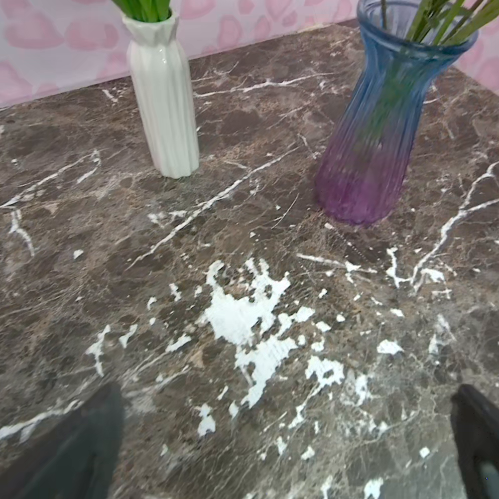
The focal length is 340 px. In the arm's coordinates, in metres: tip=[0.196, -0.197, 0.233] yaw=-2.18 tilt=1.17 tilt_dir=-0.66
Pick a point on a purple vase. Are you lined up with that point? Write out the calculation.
Purple vase: pixel (359, 180)
Where the gripper would land if it went straight down: (254, 473)
Error right in the picture ≈ 0.097 m
Error up in the picture ≈ 0.238 m
Picture right, in the arm's axes = (cos(yaw), sin(yaw)) = (cos(-2.18), sin(-2.18)) = (-0.572, -0.820)
Picture up, in the arm's axes = (-sin(yaw), cos(yaw)) = (0.820, -0.572)
Move = error right * picture right + error up * picture up = 0.097 * (-0.572, -0.820) + 0.238 * (0.820, -0.572) = (0.140, -0.216) m
Target = tip + move = (0.196, -0.197) + (0.140, -0.216) = (0.336, -0.413) m
Distance to move = sqrt(0.140^2 + (-0.216)^2) = 0.257 m
Lined up (within 0.02 m)? 0.257 >= 0.02, so no
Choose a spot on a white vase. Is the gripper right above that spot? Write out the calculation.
White vase: pixel (154, 52)
Where the gripper would land if it went straight down: (254, 473)
Error right in the picture ≈ -0.118 m
Error up in the picture ≈ 0.292 m
Picture right, in the arm's axes = (cos(yaw), sin(yaw)) = (cos(-2.18), sin(-2.18)) = (-0.572, -0.820)
Picture up, in the arm's axes = (-sin(yaw), cos(yaw)) = (0.820, -0.572)
Move = error right * picture right + error up * picture up = -0.118 * (-0.572, -0.820) + 0.292 * (0.820, -0.572) = (0.307, -0.070) m
Target = tip + move = (0.196, -0.197) + (0.307, -0.070) = (0.503, -0.267) m
Distance to move = sqrt(0.307^2 + (-0.070)^2) = 0.315 m
Lined up (within 0.02 m)? 0.315 >= 0.02, so no
